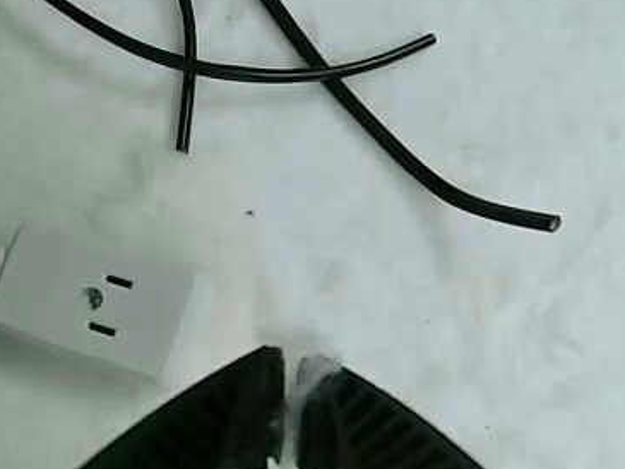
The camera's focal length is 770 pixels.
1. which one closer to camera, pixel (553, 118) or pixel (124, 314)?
I'd say pixel (124, 314).
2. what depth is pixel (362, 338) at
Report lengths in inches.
It's about 7.9 inches away.
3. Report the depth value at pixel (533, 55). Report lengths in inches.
I'd say 8.7 inches.
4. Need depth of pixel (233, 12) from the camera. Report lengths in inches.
About 8.7 inches.
